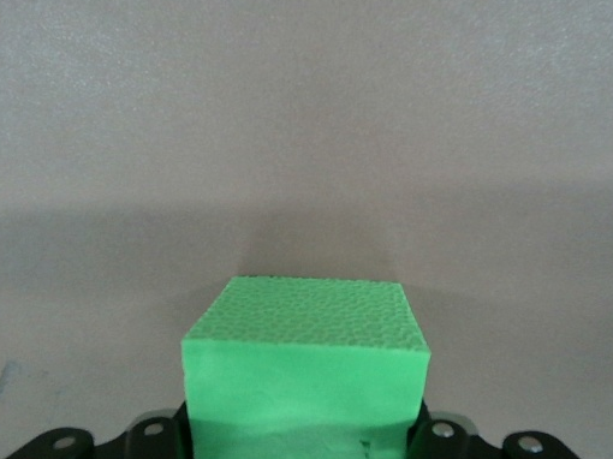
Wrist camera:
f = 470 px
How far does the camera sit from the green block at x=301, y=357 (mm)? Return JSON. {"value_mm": 112}
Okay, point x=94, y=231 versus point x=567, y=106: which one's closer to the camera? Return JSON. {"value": "point x=567, y=106"}
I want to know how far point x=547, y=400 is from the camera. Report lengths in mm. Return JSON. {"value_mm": 169}
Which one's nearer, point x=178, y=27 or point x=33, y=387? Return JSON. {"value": "point x=178, y=27"}
